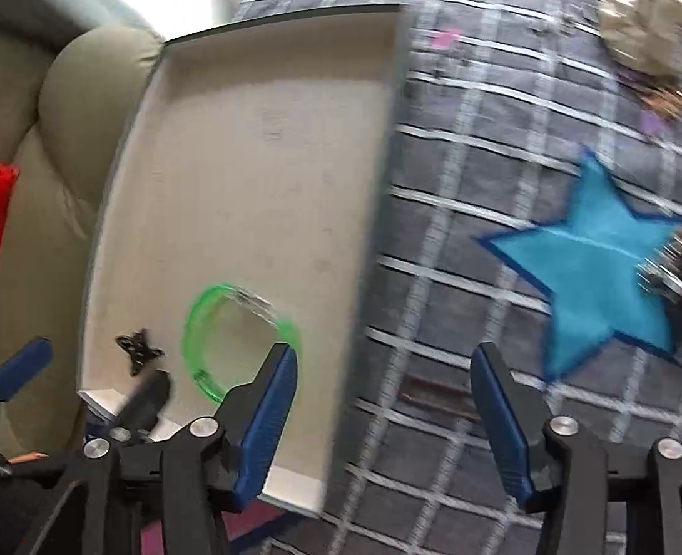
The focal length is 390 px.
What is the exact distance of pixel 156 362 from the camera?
0.248m

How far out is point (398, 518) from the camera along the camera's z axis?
18.8 cm

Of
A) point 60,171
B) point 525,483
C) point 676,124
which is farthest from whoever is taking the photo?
point 60,171

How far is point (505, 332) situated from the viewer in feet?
0.602

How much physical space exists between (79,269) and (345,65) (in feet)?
1.551

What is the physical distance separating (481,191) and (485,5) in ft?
0.483

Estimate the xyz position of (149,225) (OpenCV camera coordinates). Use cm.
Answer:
(-14.7, -3.7, 26.6)

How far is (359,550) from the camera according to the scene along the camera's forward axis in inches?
7.57

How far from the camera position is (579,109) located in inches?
7.12

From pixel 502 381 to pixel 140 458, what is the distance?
9.5 centimetres

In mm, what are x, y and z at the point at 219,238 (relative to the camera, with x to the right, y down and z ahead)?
(-79, -24, 242)

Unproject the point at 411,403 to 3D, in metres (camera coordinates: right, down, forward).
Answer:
(0.036, 0.067, 0.195)

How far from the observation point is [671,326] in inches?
5.94

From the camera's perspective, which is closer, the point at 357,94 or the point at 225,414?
the point at 225,414

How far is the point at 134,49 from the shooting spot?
0.407m

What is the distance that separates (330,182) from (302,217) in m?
0.026

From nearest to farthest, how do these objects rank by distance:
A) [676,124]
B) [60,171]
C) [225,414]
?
1. [225,414]
2. [676,124]
3. [60,171]

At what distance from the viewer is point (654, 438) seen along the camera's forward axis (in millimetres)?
146

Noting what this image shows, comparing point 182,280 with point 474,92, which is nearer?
point 474,92

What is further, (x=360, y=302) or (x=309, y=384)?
(x=309, y=384)

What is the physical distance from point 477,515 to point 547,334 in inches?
4.28

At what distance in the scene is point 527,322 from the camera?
180 millimetres

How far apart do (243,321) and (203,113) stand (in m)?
0.162
